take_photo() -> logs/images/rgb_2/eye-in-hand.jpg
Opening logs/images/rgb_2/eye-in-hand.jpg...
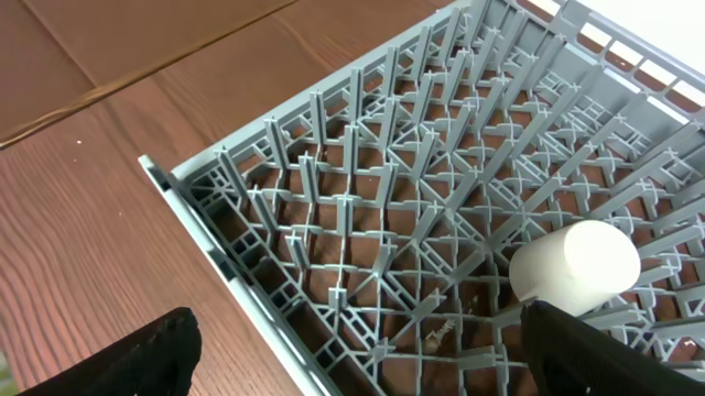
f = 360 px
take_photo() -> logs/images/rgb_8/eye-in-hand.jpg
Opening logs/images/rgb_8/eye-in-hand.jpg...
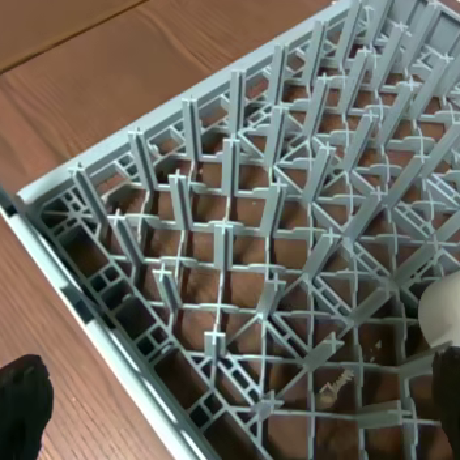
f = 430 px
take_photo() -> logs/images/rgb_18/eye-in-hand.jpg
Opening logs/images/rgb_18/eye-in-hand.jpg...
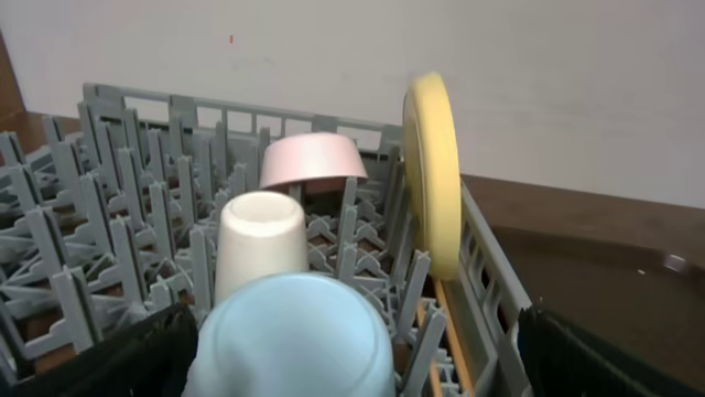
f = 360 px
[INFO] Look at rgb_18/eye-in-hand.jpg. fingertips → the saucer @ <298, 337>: 9.2cm
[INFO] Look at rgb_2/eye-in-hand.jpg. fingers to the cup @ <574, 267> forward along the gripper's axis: 14.6cm
